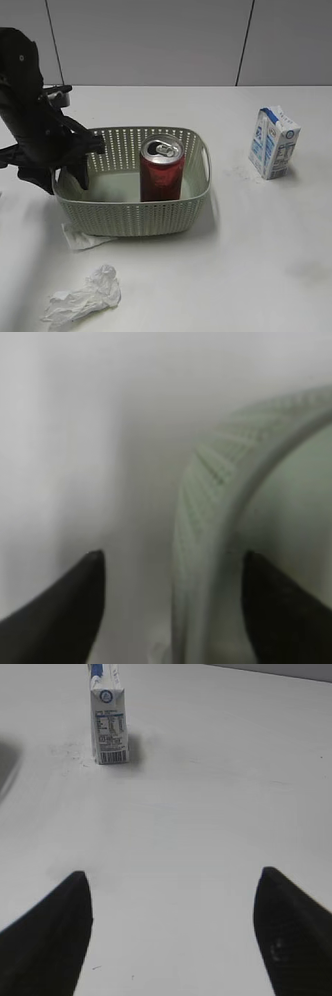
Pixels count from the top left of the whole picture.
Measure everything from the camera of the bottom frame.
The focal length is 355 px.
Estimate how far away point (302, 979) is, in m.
0.086
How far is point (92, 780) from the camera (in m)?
0.434
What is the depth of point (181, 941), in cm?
31.0
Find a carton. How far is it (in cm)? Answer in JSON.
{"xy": [108, 725], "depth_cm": 41.0}
